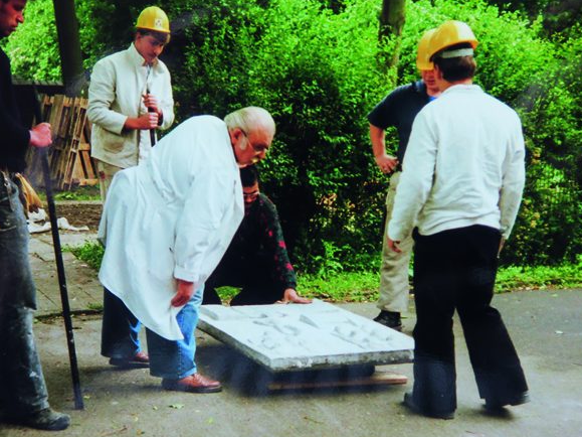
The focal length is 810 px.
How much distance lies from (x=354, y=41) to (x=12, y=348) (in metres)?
5.78

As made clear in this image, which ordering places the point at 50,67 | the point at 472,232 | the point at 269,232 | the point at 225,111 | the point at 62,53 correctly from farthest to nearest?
the point at 50,67, the point at 62,53, the point at 225,111, the point at 269,232, the point at 472,232

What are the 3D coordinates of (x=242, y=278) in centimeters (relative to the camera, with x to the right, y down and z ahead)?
(-36, 44, 599)

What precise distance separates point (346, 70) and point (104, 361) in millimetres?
4186

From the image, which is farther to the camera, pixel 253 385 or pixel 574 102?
pixel 574 102

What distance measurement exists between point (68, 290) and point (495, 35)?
18.3 ft

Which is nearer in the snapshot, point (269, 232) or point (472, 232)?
point (472, 232)

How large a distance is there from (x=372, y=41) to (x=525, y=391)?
5.58 meters

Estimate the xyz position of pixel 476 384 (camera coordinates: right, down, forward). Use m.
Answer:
(1.13, 1.00, 4.95)

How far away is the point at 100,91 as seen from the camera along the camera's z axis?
20.4 feet

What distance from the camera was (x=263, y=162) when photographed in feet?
26.1

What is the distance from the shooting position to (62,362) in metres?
5.28

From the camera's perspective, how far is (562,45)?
10.6 meters

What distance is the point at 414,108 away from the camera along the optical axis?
629 centimetres

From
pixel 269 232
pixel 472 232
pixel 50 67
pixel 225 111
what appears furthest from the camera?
pixel 50 67

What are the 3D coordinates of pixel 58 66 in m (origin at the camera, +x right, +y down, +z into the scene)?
(-8.25, -5.38, 28.79)

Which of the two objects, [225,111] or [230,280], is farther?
[225,111]

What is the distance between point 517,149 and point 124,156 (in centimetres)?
300

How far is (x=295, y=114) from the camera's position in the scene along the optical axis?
810 centimetres

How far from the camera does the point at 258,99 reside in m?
8.14

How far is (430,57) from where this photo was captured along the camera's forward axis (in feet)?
15.5

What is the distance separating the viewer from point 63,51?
51.0ft

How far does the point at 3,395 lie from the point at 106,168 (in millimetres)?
2493
